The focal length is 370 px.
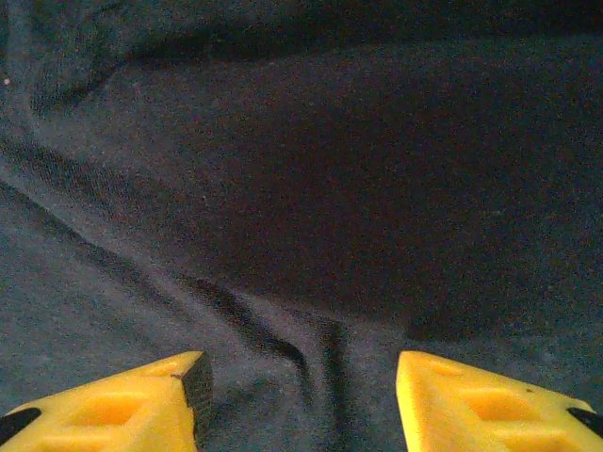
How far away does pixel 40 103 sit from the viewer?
0.094 m

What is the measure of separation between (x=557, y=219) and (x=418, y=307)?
0.141 ft

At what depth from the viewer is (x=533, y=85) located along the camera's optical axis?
0.277 feet

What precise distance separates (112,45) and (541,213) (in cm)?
11.6

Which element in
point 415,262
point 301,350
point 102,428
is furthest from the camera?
point 301,350

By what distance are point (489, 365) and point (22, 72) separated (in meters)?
0.158

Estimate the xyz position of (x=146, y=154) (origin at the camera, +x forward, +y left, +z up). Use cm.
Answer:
(9.7, 4.1, 2.0)

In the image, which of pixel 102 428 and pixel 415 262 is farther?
pixel 415 262

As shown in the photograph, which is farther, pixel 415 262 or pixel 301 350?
pixel 301 350

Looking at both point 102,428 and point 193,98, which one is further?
point 193,98

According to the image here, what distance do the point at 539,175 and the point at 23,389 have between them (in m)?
0.192

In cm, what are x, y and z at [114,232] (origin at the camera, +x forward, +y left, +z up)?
(10.4, 5.3, -0.1)

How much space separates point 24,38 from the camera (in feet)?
0.300

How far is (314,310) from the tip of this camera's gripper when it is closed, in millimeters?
22

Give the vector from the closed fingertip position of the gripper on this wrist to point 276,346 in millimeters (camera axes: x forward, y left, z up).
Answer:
(26, 9, -2)

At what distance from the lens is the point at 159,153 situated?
9.7 cm

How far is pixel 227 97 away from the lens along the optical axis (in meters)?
0.091

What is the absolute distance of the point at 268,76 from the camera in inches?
3.50

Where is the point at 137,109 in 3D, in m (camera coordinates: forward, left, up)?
(0.092, 0.041, 0.030)

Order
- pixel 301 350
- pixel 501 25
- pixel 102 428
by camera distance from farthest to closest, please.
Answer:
1. pixel 301 350
2. pixel 501 25
3. pixel 102 428

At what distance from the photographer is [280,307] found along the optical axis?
0.116 meters

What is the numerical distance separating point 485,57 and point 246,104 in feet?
0.186

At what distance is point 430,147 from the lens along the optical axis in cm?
9.2

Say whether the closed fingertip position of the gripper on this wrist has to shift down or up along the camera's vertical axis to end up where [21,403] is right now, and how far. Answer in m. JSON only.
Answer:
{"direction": "down", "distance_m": 0.034}

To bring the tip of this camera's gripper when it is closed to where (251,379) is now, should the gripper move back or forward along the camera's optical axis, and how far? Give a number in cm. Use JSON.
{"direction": "forward", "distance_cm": 3.6}

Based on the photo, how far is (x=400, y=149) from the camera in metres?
0.093

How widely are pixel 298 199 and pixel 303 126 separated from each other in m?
0.019
